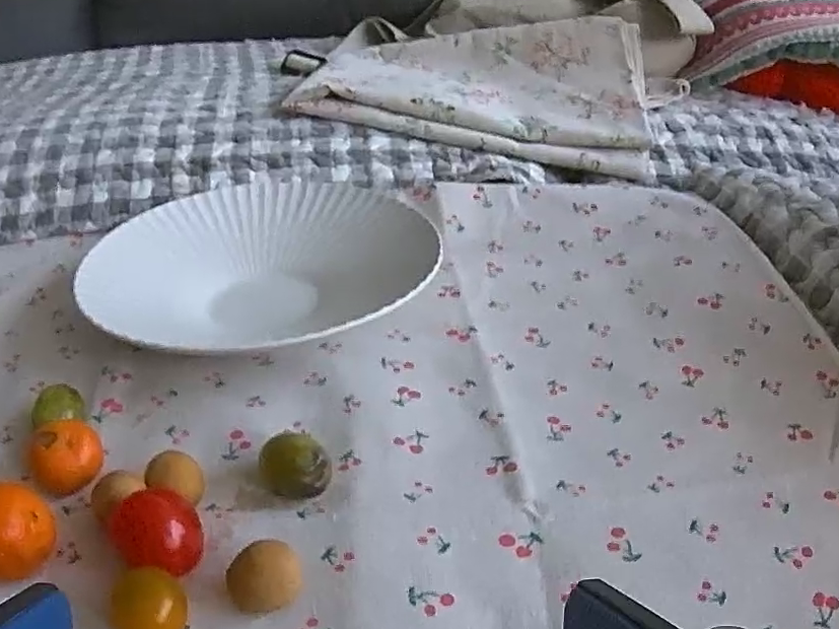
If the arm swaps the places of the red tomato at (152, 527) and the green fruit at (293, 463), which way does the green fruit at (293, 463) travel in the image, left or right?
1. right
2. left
2.
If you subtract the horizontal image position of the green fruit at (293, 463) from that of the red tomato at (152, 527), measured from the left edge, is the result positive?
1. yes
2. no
2.
